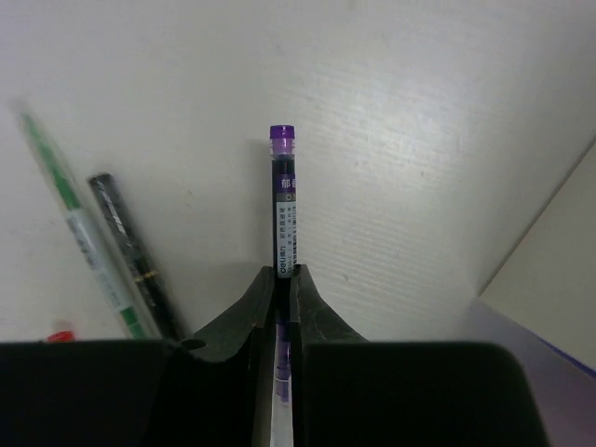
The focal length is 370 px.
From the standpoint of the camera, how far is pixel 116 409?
1.18 inches

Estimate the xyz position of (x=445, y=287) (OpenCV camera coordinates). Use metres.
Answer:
(0.070, 0.029, 0.176)

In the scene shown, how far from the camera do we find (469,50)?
0.164m

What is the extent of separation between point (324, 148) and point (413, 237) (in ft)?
0.191

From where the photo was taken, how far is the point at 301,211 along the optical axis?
6.64 inches

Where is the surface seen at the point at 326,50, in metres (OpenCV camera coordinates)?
(0.012, -0.077, 0.161)

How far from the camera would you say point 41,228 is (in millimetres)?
164

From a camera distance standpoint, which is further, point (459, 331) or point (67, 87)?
point (459, 331)

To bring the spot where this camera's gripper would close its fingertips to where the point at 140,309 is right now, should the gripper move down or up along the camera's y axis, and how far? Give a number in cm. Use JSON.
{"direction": "down", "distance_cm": 2.0}

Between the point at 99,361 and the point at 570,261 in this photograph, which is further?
the point at 570,261

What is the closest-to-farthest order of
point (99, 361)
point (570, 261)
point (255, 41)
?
point (99, 361), point (570, 261), point (255, 41)

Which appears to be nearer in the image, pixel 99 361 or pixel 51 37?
pixel 99 361

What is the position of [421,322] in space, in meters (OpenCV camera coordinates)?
(0.059, 0.047, 0.177)

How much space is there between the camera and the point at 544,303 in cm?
13.8

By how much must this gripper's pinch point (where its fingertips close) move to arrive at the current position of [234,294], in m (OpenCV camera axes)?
(-0.025, 0.013, 0.022)

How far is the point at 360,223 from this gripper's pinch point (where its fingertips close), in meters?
0.045

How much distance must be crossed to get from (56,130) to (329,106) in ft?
0.396

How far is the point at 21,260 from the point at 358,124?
0.541ft

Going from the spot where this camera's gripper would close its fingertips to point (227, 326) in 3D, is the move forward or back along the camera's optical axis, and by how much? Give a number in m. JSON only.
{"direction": "back", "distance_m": 0.063}

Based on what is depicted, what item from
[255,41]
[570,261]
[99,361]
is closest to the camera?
[99,361]

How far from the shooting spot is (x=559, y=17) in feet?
0.540

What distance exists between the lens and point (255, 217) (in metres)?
0.168

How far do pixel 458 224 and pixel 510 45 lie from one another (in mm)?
84

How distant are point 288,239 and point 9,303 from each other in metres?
0.135

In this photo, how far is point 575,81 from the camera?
16.8cm

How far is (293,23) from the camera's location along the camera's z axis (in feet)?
0.523

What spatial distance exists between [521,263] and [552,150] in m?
0.057
